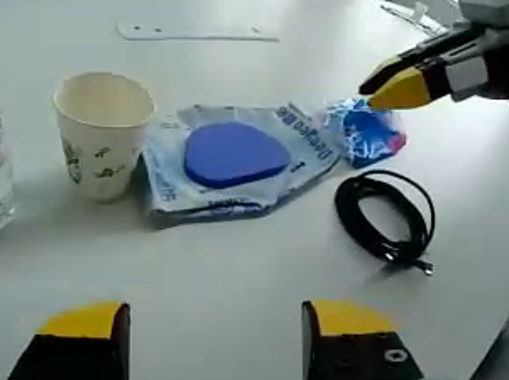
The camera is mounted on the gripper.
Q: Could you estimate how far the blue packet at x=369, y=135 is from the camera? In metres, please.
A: approx. 0.426m
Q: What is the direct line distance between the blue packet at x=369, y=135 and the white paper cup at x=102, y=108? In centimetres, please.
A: approx. 32.6cm
